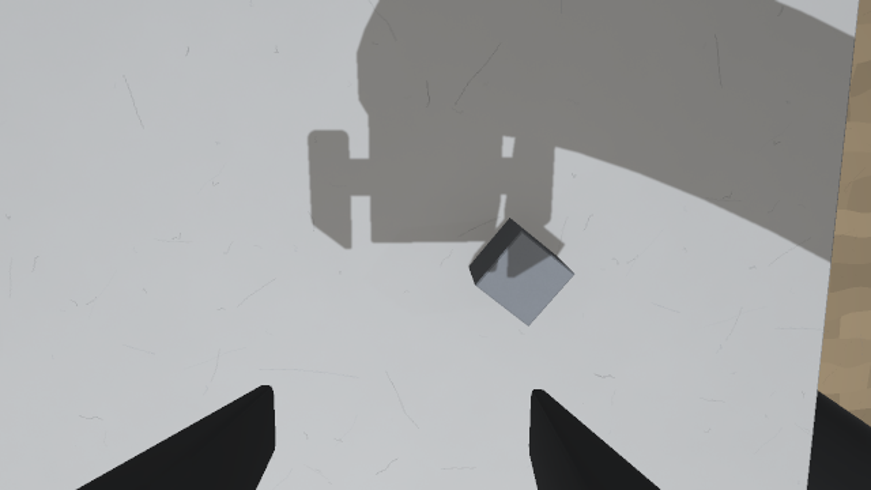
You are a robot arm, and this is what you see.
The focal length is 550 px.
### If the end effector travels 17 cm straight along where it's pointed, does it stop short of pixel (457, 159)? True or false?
false

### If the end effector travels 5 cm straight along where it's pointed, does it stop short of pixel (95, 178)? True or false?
true

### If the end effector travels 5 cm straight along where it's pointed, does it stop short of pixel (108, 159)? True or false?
true

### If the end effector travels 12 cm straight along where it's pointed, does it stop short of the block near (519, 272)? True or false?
false

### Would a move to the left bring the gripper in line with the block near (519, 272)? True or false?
false

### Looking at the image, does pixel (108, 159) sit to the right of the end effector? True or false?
false

